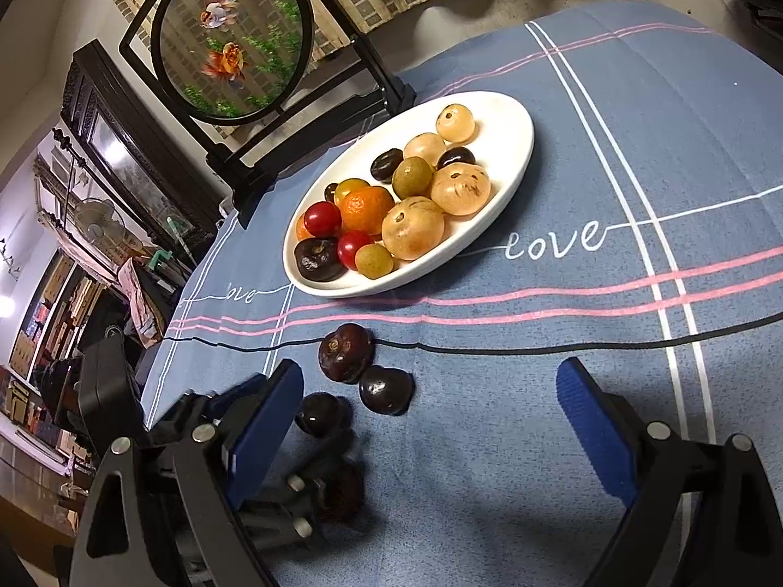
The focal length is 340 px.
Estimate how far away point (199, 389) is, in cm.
30.7
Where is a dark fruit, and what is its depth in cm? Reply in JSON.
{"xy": [347, 351], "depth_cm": 20.3}
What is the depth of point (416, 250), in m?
0.22
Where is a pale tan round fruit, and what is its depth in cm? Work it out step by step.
Position in the image: (413, 227)
Opposite edges: (385, 246), (439, 209)
Span in the image = sqrt((439 - 385)^2 + (246 - 209)^2) = 65 px
True span ≈ 4.5 cm
Distance from the camera = focal length * true span / span in the image = 340 * 4.5 / 65 = 23.5 cm
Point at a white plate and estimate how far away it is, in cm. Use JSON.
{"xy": [501, 144], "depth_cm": 26.6}
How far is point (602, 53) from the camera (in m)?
0.27
